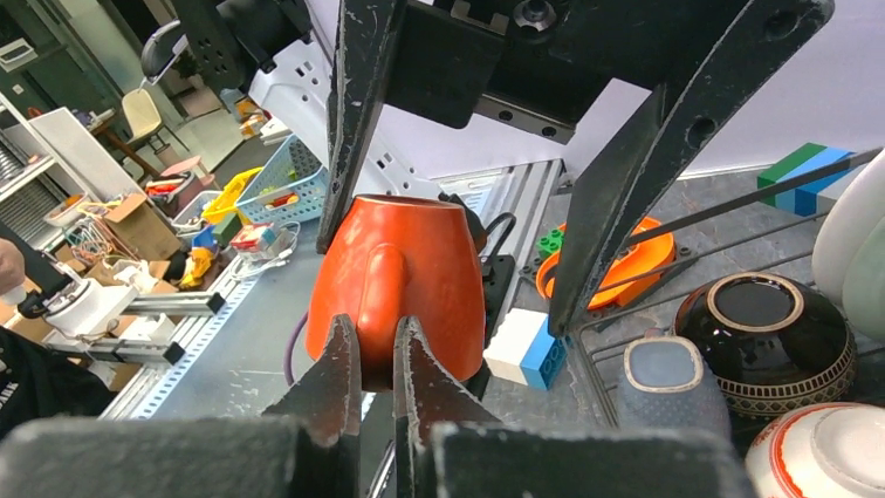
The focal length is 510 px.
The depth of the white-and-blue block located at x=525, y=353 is 18.2 inches.
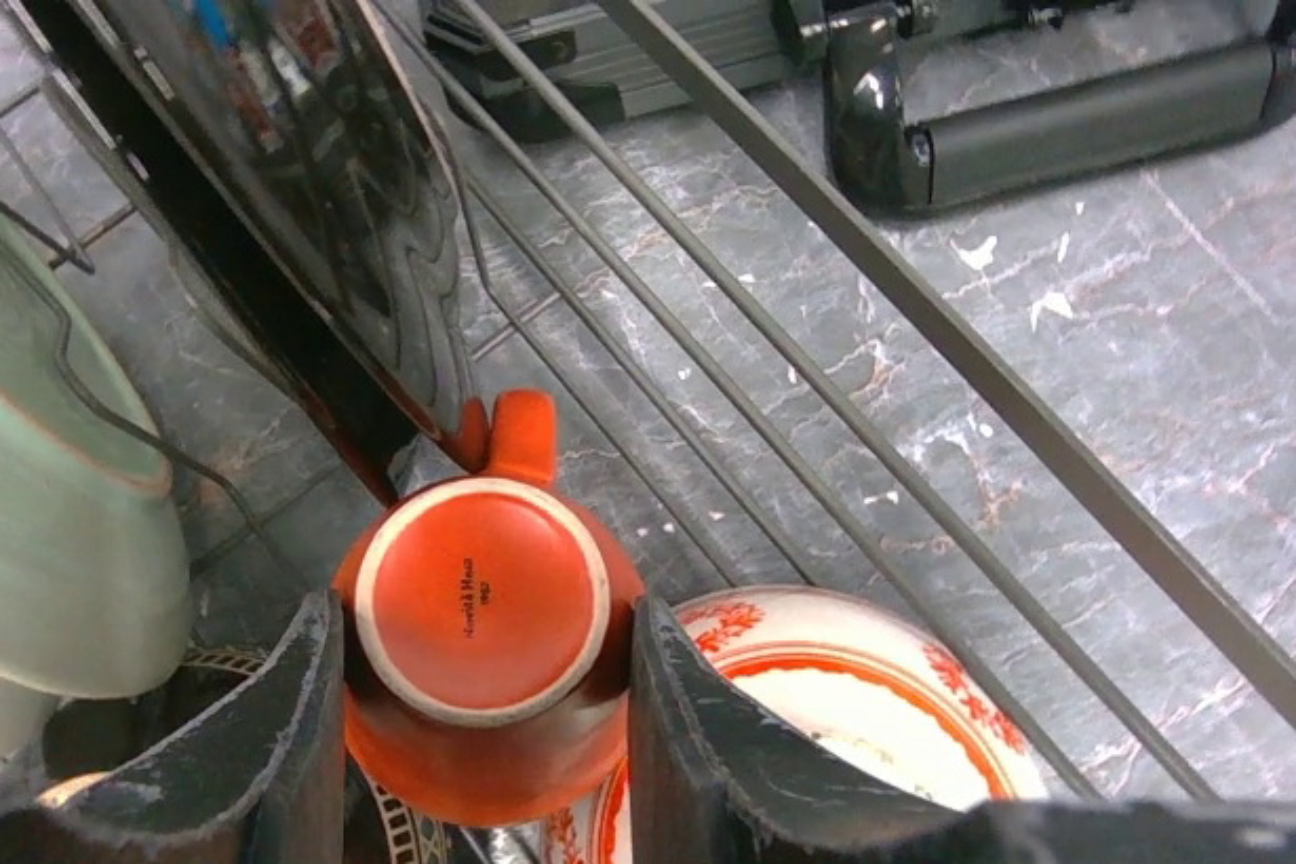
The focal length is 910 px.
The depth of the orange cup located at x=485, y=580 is 5.3 inches.
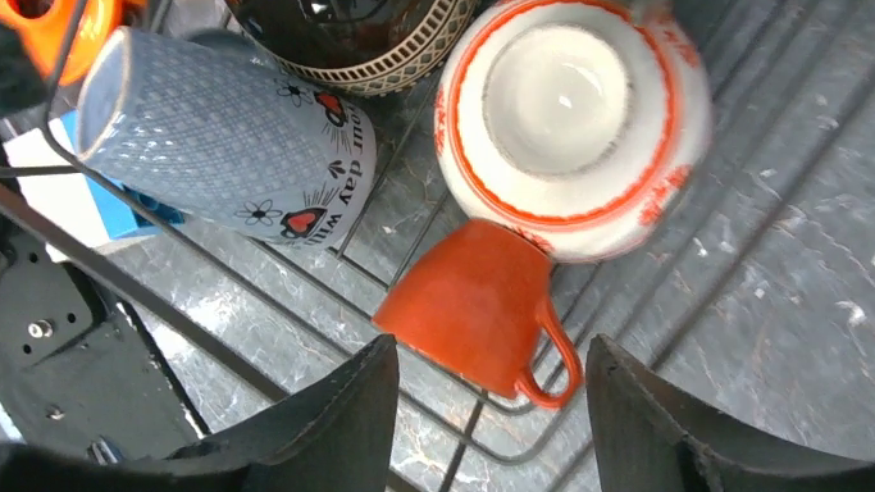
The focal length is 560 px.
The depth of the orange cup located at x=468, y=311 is 7.7 inches.
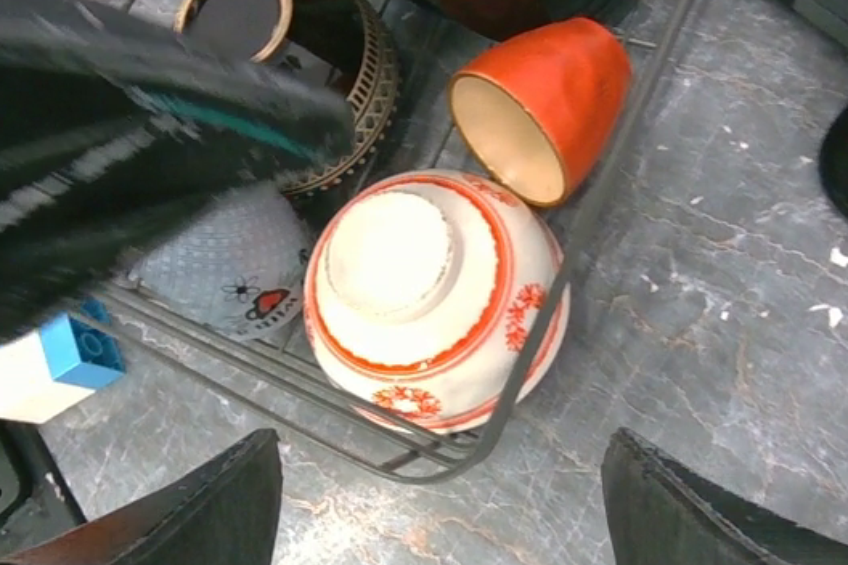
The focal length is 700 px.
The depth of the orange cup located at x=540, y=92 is 9.9 inches.
